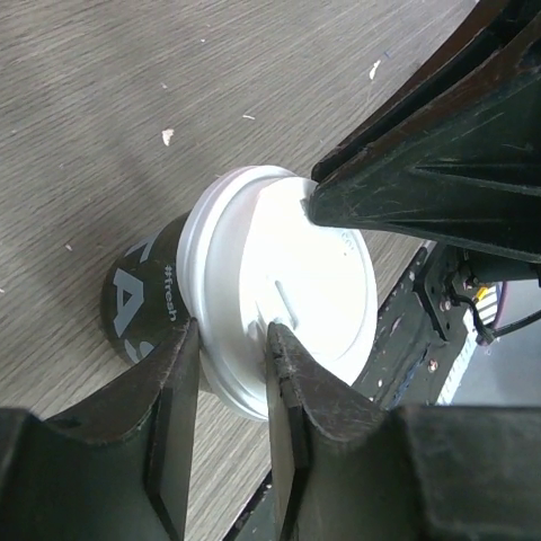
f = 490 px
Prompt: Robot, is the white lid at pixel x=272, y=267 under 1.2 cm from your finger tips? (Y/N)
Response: N

